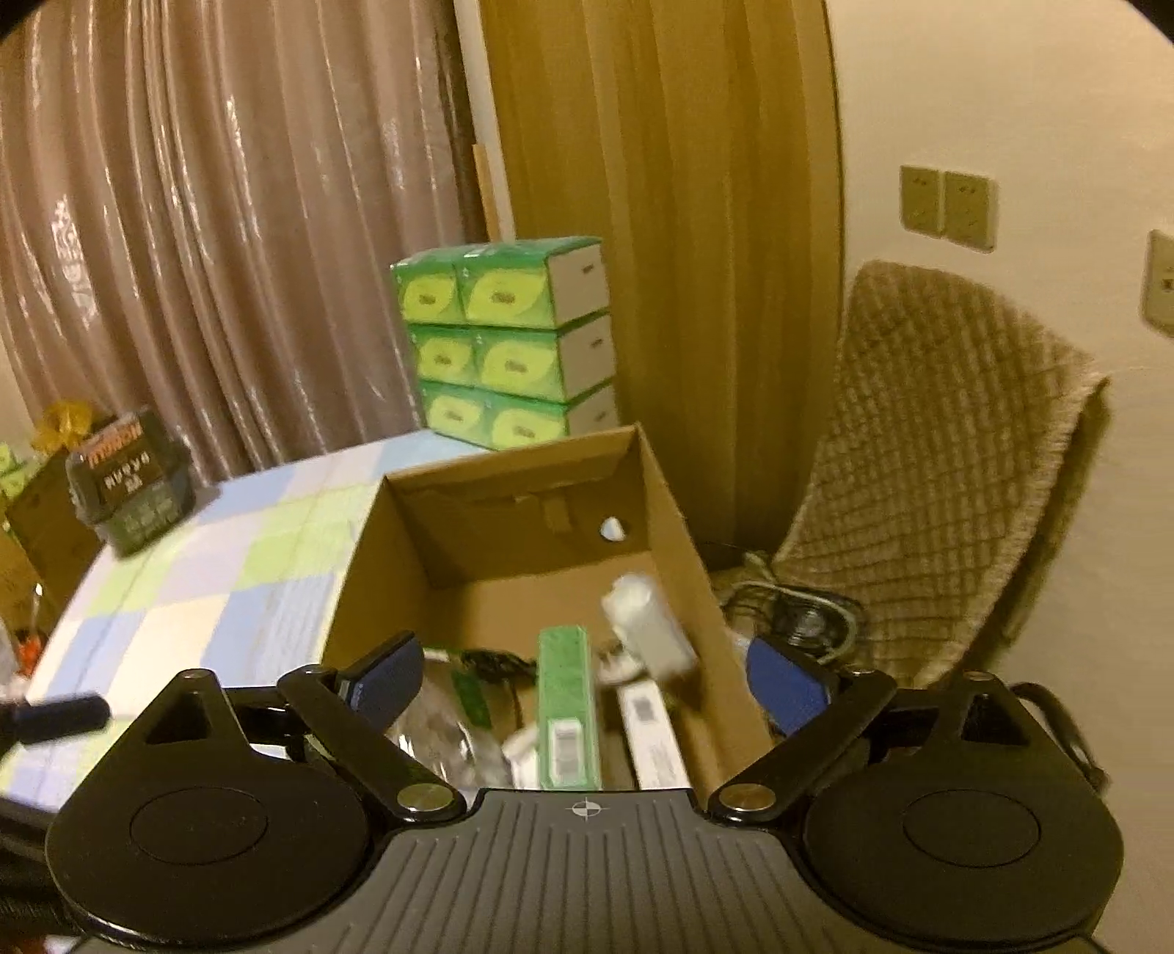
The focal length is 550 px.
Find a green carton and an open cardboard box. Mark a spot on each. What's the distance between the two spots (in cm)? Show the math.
Green carton: pixel (563, 700), depth ~ 29.0 cm
Open cardboard box: pixel (366, 565), depth ~ 36.1 cm
Gap in the image plane ~ 15.4 cm
Depth gap = 36.1 - 29.0 = 7.1 cm
Total distance = sqrt(gap in the image plane**2 + depth gap**2) = sqrt(15.4**2 + 7.1**2) = 17.0 cm
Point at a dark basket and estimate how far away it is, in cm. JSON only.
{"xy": [128, 481], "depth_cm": 57.5}
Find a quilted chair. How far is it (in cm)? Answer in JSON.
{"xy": [946, 456], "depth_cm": 55.0}
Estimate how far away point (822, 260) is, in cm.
73.9
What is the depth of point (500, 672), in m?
0.384
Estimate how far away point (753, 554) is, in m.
0.906
